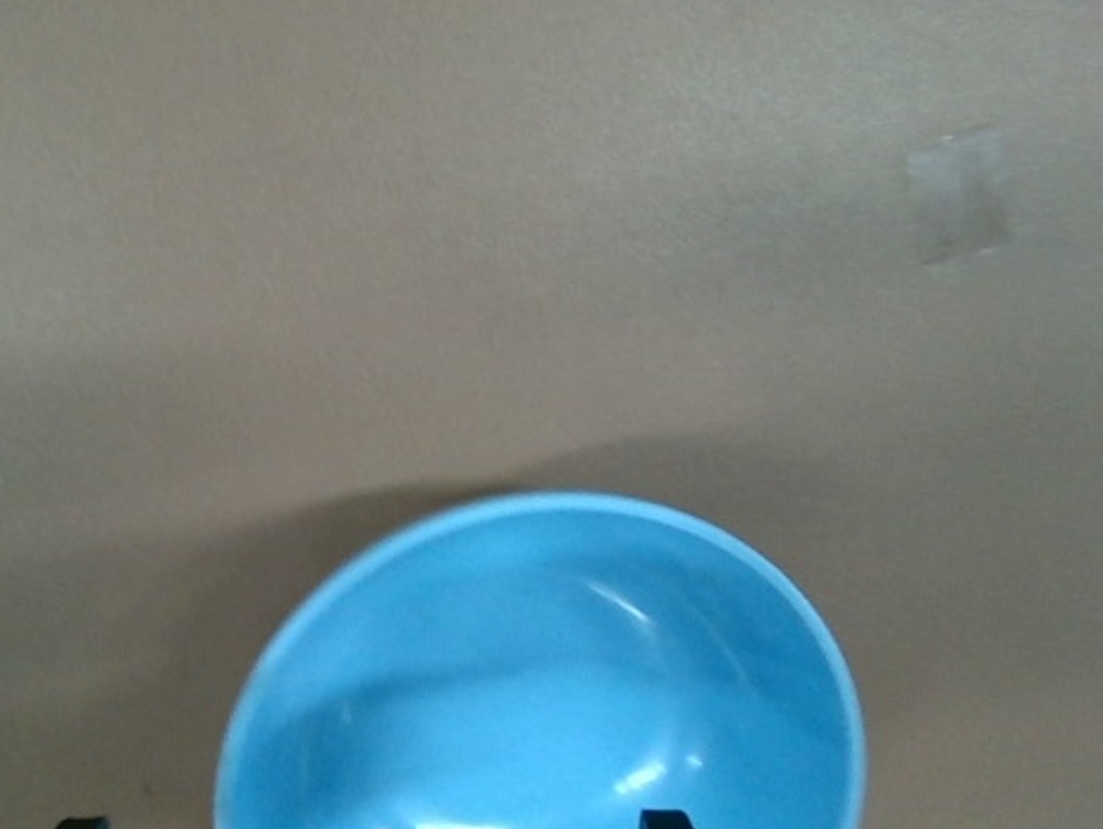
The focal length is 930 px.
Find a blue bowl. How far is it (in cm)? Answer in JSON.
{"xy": [538, 667], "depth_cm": 22.8}
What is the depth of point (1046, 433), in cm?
24.0
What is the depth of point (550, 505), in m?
0.177
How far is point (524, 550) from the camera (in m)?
0.212
